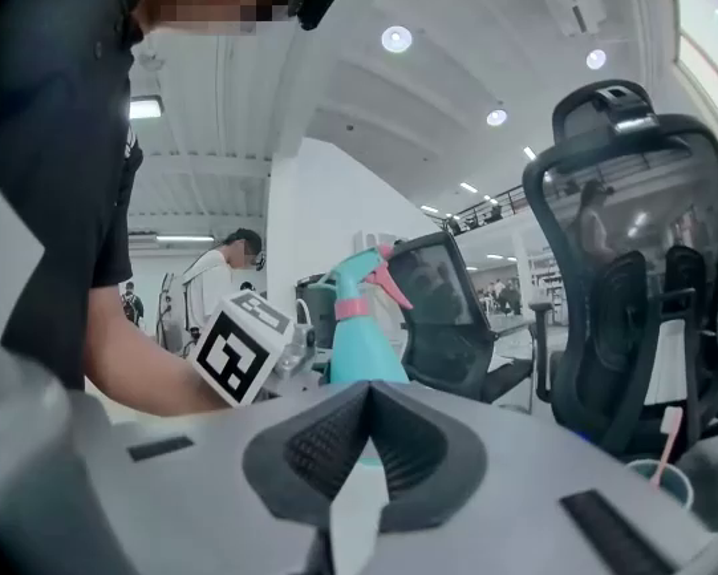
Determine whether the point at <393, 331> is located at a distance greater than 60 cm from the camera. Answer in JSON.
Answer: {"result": true}
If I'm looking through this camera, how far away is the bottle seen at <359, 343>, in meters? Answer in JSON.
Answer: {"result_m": 0.173}
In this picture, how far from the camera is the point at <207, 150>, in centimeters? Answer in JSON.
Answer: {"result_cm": 175.4}
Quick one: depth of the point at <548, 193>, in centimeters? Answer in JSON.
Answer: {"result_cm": 28.8}
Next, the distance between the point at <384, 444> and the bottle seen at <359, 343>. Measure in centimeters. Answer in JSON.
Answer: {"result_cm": 9.0}
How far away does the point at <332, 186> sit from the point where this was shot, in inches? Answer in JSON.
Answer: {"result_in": 112.7}
